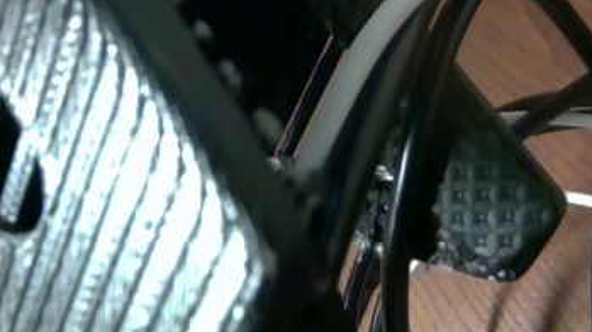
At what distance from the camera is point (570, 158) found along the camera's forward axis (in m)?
0.187

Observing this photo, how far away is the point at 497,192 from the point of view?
0.273 feet

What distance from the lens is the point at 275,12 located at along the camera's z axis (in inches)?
4.34

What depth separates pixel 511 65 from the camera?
0.712 ft

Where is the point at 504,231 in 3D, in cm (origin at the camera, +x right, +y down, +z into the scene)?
(3.0, 0.9, 8.2)

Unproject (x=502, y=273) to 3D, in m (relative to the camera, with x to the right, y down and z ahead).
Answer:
(0.030, 0.016, 0.084)

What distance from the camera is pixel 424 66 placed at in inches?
3.43

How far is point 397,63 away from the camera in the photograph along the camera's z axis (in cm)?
8.3

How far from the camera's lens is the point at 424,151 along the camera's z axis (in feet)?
0.284

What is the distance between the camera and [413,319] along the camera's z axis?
0.206m

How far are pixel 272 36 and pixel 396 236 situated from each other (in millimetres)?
48

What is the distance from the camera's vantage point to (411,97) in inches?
3.40

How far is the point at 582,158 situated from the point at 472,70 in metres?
0.061

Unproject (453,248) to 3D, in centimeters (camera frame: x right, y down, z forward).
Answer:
(2.4, 1.2, 8.6)
